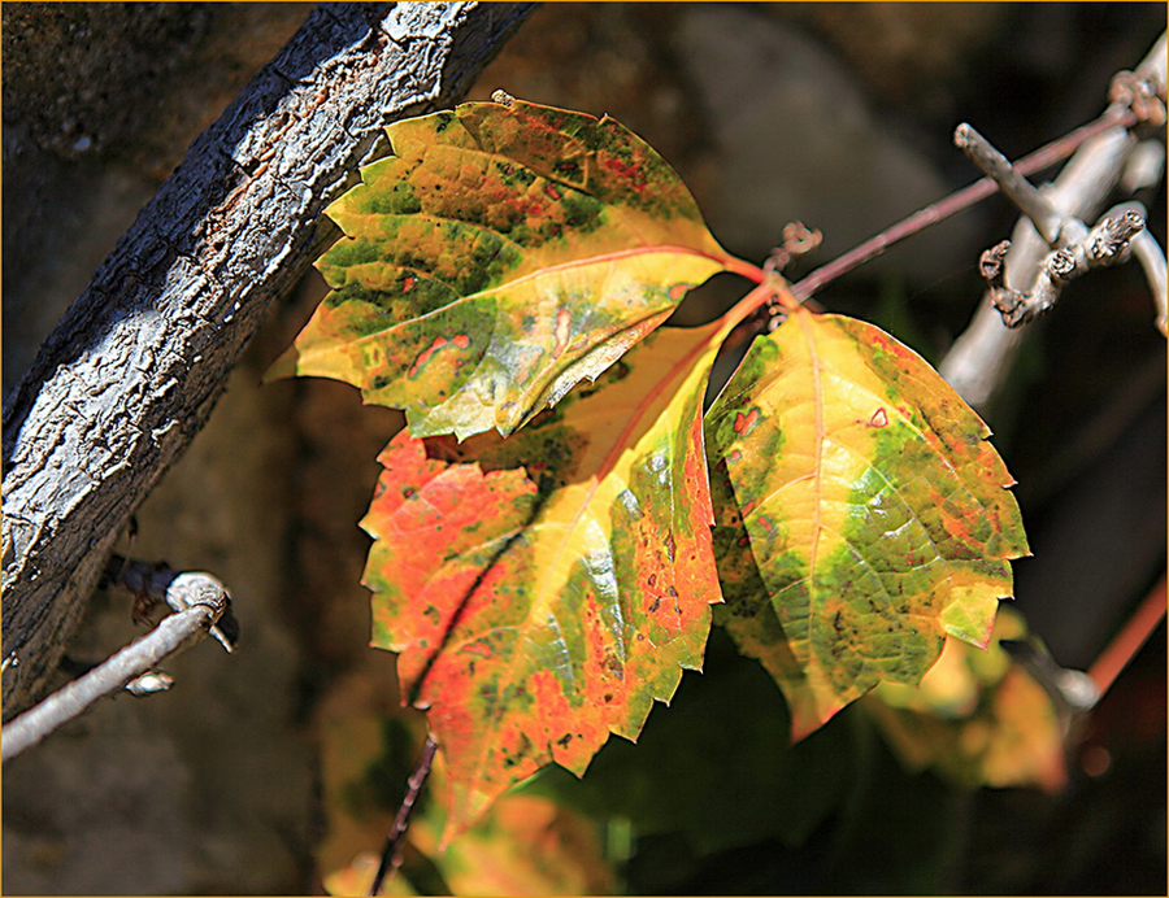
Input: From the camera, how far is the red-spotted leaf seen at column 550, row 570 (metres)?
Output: Roughly 0.140m.
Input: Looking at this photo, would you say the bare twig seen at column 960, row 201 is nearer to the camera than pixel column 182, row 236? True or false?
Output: False.
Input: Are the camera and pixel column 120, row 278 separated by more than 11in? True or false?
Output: False.
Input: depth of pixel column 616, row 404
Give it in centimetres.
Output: Roughly 14.2cm.
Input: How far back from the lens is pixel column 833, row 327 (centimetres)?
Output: Roughly 13.7cm.
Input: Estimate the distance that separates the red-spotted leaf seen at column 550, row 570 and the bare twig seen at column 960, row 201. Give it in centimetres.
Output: Roughly 8.1cm.
